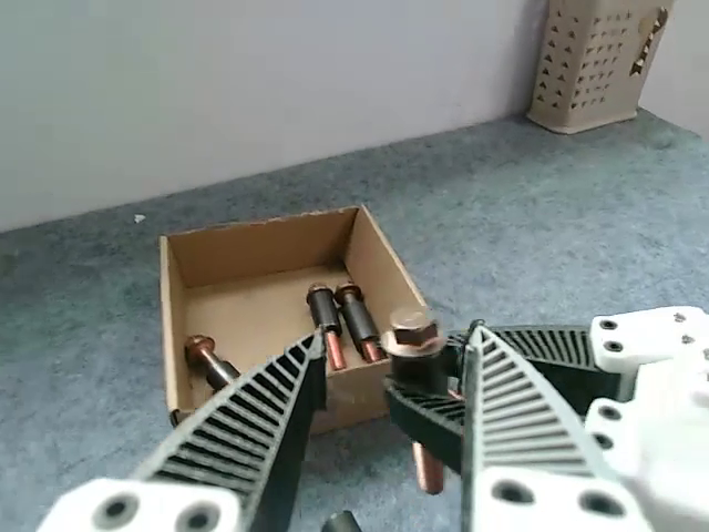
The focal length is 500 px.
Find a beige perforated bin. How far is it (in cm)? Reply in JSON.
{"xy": [593, 61], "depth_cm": 58.0}
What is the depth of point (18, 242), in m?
0.431
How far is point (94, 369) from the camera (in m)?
0.330
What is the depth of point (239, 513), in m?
0.073
